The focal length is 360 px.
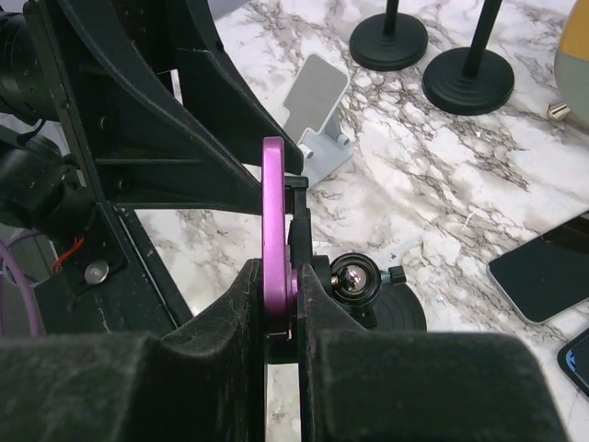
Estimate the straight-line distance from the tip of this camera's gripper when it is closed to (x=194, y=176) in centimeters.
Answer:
6.1

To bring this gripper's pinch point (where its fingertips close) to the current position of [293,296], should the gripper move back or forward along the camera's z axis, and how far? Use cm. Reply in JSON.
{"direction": "back", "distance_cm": 3.6}

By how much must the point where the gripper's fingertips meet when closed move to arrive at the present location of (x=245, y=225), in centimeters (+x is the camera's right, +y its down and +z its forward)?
(-5.6, -1.8, 28.3)

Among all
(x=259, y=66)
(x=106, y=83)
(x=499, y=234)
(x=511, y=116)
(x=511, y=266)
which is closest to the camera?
(x=106, y=83)

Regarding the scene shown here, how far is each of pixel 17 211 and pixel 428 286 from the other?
423 millimetres

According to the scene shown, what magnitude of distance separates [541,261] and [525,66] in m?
0.284

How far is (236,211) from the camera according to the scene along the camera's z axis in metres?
0.171

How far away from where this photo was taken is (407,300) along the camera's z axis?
0.349 metres

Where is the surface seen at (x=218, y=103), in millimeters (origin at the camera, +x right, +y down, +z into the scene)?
(-44, -67, 200)

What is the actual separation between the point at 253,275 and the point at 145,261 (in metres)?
0.356

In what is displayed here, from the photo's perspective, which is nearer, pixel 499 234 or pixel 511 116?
pixel 499 234

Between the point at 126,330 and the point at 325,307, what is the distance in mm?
371

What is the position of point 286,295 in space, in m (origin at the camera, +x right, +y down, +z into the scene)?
(-0.003, 0.022, 0.109)

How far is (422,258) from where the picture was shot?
0.381 metres

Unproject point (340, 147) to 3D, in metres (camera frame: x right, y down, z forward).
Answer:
(0.054, -0.093, 0.445)

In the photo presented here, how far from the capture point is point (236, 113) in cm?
20.0

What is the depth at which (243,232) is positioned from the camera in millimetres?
428

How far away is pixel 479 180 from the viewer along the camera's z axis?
411mm

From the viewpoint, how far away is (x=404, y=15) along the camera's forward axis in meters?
0.531

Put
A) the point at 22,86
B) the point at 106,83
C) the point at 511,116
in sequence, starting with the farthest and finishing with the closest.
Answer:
the point at 511,116 → the point at 22,86 → the point at 106,83

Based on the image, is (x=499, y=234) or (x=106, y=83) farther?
(x=499, y=234)

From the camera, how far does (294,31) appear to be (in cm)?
58.0

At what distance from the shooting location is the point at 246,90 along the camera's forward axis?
0.647ft

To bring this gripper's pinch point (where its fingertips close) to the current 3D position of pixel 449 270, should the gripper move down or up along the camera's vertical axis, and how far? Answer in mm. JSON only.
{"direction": "down", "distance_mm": 29}

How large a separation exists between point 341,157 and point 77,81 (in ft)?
1.094

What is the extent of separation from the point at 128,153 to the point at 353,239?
0.279 metres

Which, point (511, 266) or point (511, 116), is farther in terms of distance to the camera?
point (511, 116)
